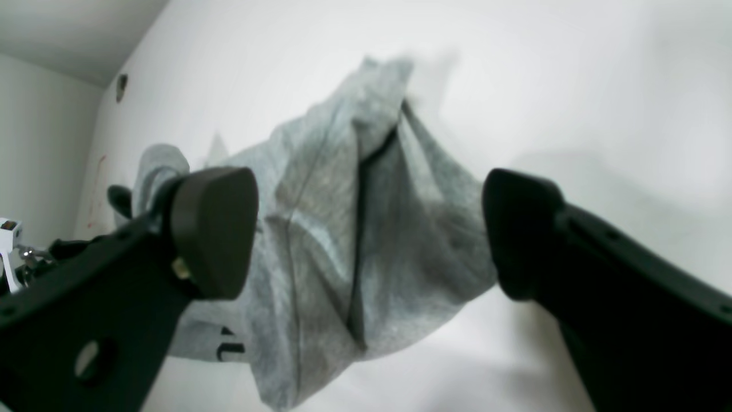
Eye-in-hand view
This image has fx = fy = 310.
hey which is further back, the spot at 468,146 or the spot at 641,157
the spot at 468,146

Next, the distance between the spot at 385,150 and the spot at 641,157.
104 mm

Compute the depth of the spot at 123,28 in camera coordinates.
635 mm

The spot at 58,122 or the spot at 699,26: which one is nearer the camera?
the spot at 699,26

